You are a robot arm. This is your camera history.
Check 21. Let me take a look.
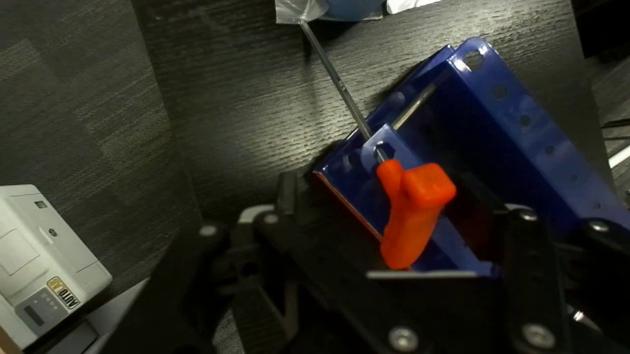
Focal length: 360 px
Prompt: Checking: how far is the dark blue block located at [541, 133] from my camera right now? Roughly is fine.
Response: 200 mm

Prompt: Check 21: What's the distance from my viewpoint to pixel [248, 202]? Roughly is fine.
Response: 254 mm

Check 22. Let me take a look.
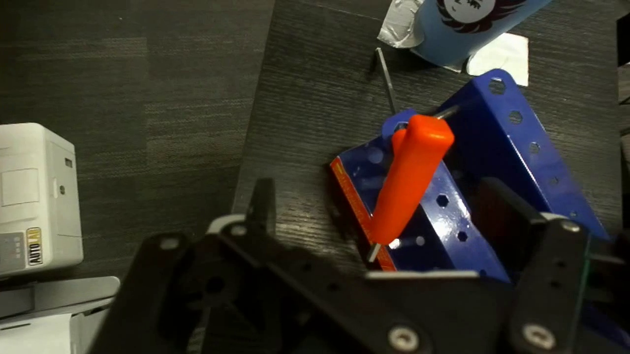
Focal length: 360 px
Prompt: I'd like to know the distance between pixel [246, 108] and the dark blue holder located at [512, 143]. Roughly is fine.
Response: 1246 mm

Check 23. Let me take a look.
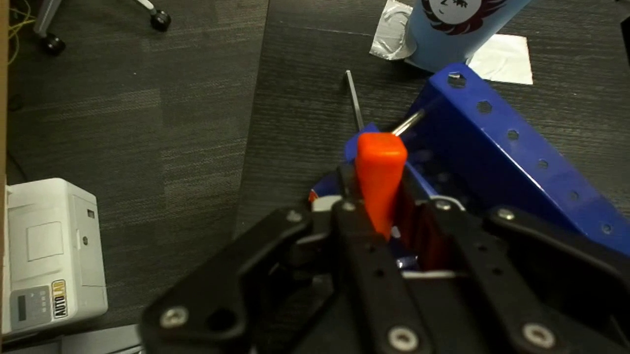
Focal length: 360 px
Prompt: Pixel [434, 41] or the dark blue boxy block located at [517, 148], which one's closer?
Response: The dark blue boxy block located at [517, 148]

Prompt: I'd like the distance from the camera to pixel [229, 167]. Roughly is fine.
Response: 1356 mm

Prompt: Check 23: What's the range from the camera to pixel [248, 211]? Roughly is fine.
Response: 256 mm

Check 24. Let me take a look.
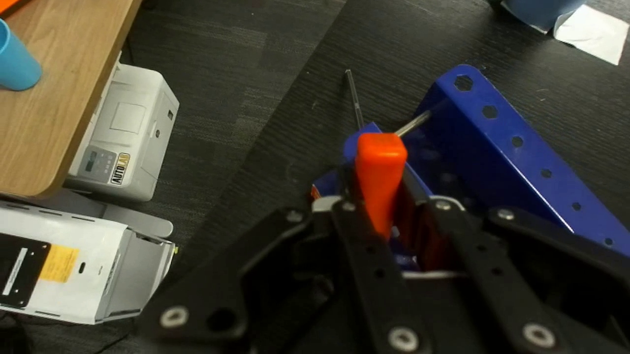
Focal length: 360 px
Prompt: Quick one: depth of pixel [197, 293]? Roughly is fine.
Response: 89 mm

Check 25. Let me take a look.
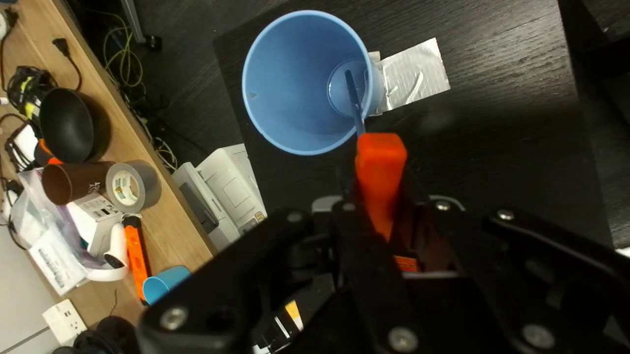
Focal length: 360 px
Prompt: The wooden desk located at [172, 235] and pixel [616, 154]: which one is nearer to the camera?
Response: The wooden desk located at [172, 235]

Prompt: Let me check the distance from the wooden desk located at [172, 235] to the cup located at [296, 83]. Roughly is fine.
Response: 643 mm

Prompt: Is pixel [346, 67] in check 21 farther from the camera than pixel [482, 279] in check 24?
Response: Yes

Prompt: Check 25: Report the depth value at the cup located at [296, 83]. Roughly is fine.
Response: 310 mm

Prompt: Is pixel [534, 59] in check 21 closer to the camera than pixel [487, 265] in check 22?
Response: No

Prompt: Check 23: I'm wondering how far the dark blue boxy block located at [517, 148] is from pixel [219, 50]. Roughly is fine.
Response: 1491 mm

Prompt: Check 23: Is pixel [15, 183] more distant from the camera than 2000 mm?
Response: No

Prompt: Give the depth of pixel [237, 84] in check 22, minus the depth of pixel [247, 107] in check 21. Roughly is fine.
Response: 1138 mm

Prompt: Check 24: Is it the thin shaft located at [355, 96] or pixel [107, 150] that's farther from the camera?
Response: Pixel [107, 150]

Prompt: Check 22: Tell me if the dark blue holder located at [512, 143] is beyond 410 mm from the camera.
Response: No

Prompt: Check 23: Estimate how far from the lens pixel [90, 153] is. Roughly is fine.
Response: 1323 mm

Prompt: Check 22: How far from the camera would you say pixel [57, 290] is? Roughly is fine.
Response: 1099 mm

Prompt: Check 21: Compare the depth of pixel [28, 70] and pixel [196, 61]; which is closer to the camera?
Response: Pixel [196, 61]

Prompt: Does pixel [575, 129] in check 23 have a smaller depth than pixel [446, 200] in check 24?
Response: No

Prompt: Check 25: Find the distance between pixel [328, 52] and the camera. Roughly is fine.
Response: 317 mm

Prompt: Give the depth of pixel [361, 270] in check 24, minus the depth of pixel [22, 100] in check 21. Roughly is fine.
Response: -1080 mm

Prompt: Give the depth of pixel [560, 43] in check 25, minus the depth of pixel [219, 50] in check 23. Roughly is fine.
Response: -1220 mm

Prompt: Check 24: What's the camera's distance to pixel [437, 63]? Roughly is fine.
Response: 301 mm

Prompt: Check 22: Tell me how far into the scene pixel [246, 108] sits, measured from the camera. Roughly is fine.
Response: 1374 mm

